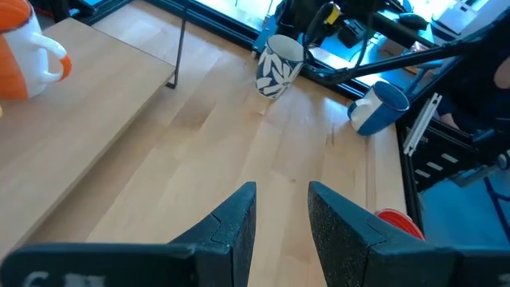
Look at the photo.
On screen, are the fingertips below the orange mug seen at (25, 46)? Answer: Yes.
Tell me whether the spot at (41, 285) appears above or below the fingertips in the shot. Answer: In the shot, the spot at (41, 285) is below the fingertips.
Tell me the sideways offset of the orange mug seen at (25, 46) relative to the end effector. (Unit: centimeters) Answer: Should be 26.0 centimeters to the left.
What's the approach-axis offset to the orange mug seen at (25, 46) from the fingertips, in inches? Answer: Approx. 7.8 inches.
